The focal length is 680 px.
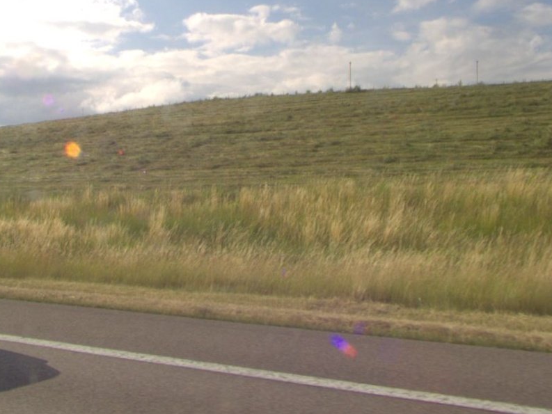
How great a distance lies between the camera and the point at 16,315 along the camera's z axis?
9758 millimetres

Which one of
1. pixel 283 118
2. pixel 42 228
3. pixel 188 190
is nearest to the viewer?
pixel 42 228

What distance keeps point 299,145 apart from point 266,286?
3149 cm

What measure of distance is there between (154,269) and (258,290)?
2767mm

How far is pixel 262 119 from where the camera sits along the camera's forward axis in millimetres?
66900

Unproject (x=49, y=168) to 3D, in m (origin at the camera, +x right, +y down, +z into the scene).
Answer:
(-16.00, -2.67, 46.84)

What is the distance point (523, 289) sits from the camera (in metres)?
11.4

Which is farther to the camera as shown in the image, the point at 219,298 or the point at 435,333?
the point at 219,298

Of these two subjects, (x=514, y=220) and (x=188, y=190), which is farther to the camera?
(x=188, y=190)

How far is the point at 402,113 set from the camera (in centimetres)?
5802

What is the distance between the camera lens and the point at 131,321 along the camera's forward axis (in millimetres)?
9439

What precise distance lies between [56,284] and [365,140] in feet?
108

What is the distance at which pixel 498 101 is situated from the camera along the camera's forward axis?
59233 mm

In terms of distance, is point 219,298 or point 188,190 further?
point 188,190

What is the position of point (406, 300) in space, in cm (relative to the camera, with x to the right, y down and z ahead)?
(219, 153, 1201)

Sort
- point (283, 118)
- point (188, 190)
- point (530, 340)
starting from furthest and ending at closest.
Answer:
point (283, 118) → point (188, 190) → point (530, 340)

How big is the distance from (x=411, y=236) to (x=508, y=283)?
811 centimetres

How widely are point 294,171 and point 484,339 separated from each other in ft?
91.0

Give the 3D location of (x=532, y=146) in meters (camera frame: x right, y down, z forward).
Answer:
(12.83, -2.94, 36.41)

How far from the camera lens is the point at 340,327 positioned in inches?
371

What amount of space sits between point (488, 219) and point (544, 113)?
3234 cm

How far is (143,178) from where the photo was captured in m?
38.9

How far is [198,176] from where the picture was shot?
37.7 metres
